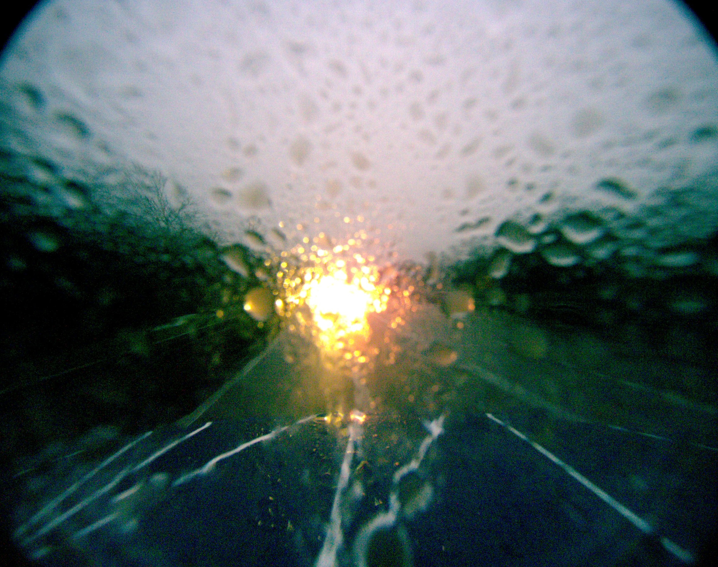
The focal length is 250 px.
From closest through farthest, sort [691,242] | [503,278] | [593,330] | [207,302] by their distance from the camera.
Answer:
[593,330], [207,302], [691,242], [503,278]

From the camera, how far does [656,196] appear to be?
36.8 meters

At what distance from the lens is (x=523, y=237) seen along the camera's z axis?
43.5 m

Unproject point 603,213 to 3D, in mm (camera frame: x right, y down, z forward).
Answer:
(35794, -10694, 37189)

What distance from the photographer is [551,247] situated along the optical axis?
39532 mm

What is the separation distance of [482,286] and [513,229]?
11038 mm

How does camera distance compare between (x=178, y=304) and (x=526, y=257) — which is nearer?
(x=178, y=304)

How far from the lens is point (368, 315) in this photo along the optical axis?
43.9ft

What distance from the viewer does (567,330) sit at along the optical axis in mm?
10493

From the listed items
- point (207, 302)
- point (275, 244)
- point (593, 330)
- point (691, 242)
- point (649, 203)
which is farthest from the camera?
point (275, 244)

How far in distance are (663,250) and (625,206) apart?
27.5 ft

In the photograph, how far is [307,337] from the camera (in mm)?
8007

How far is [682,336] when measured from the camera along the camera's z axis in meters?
8.02

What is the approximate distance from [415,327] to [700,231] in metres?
52.4

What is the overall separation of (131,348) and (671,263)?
5188cm

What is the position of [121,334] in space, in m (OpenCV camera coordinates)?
(-10.37, 2.10, 10.95)

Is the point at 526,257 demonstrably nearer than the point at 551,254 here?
No

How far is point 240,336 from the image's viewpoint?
24.7 ft

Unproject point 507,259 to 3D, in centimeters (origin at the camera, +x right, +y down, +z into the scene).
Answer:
(2619, -470, 4486)

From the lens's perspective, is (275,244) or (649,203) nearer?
(649,203)

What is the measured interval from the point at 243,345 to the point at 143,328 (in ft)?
30.8

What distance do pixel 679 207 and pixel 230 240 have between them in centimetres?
8369

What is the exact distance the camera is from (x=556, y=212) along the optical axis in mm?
36713
